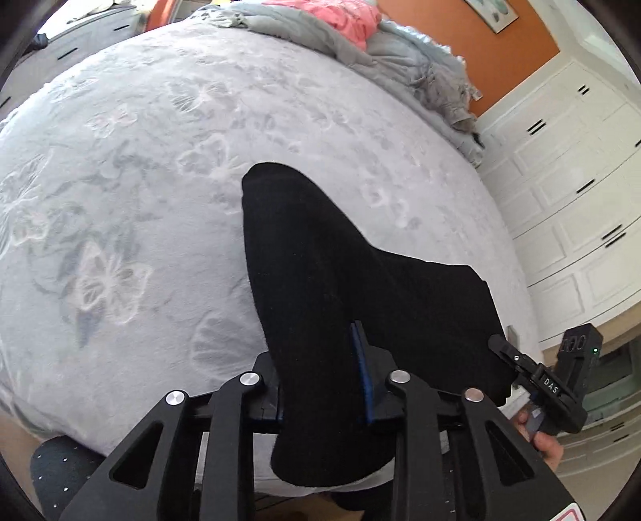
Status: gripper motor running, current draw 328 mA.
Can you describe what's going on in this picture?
A black gripper is at a piece of black fabric lying on a bed with a pale grey butterfly-patterned cover. A hand can be seen at the right near some black equipment, and the room has white cabinets and an orange wall.
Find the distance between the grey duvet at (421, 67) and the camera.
It's about 1.029 m away.
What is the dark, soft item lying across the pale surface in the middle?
It is a piece of black fabric, possibly a garment.
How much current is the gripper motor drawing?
The gripper motor is drawing 328 mA.
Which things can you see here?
I can see a bed with a grey patterned cover, black fabric, a black gripper, a hand, rumpled grey and pink bedding, white cabinets with dark handles, and an orange wall with a picture on it.
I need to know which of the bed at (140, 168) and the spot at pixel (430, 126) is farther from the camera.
That would be the spot at pixel (430, 126).
